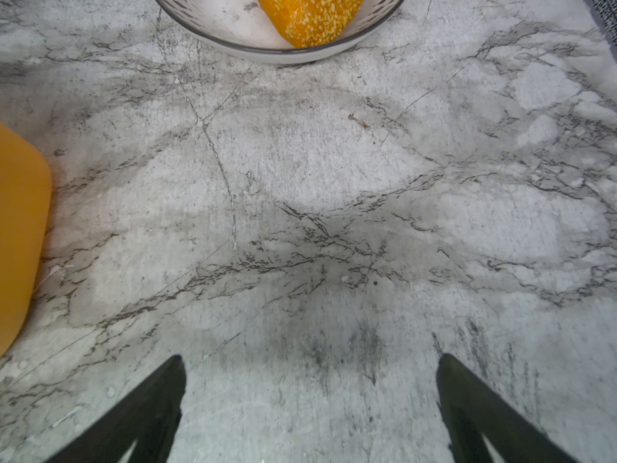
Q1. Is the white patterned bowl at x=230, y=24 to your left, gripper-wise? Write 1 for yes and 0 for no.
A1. 1

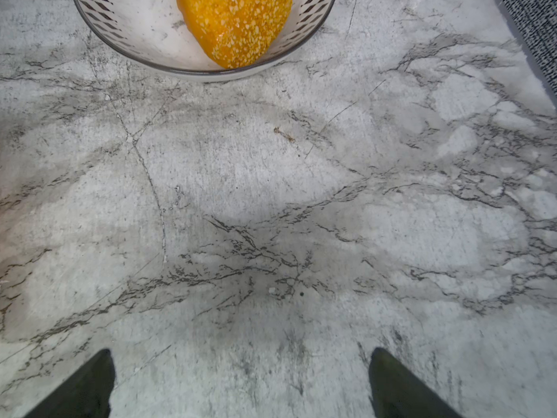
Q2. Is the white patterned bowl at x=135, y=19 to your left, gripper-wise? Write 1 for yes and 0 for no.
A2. 1

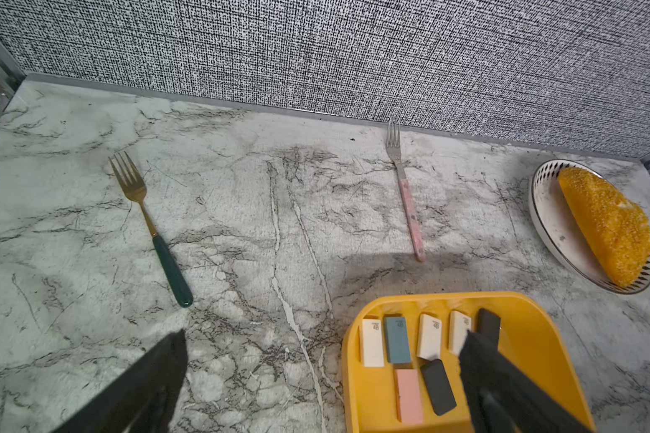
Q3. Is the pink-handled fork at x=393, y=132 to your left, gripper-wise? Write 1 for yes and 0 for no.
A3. 0

